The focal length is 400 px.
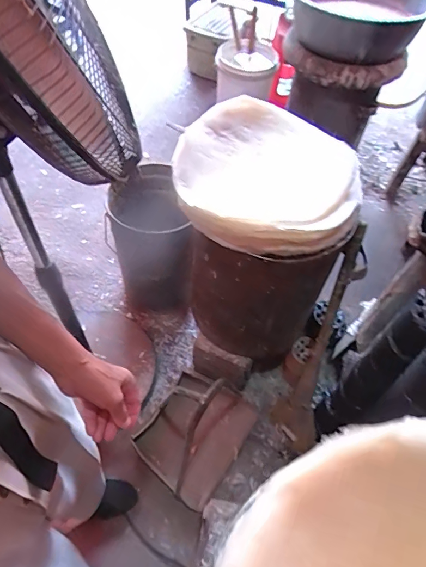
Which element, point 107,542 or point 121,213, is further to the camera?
point 121,213

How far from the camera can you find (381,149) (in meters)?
2.18

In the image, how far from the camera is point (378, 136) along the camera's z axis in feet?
7.10

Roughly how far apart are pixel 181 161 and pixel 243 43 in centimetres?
118.4

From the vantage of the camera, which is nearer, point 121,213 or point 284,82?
point 121,213

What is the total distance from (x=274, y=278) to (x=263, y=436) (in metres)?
0.62

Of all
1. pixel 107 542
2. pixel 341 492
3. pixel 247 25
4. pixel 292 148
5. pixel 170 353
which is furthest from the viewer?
pixel 247 25

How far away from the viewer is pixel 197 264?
0.99 m

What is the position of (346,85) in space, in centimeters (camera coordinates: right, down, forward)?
(49.9, -74.1, 149.7)

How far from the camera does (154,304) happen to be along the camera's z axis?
4.765ft

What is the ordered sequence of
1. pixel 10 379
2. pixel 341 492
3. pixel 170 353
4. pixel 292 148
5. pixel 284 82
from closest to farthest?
1. pixel 341 492
2. pixel 10 379
3. pixel 292 148
4. pixel 170 353
5. pixel 284 82

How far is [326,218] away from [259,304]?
273 mm

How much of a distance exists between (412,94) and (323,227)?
223.1 centimetres

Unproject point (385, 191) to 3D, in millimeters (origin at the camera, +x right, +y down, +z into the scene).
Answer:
(837, -447, 1935)

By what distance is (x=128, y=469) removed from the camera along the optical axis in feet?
3.76

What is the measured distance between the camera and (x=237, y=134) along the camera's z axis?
0.86 meters

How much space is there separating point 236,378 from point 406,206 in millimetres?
1265

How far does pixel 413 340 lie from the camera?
0.71 metres

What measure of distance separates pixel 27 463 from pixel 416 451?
14.52 inches

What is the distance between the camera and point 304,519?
326mm

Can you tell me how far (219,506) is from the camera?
29.20 inches

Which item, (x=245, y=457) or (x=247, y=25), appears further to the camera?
(x=247, y=25)

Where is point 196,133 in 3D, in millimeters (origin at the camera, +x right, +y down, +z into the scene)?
(-34, -321, 852)
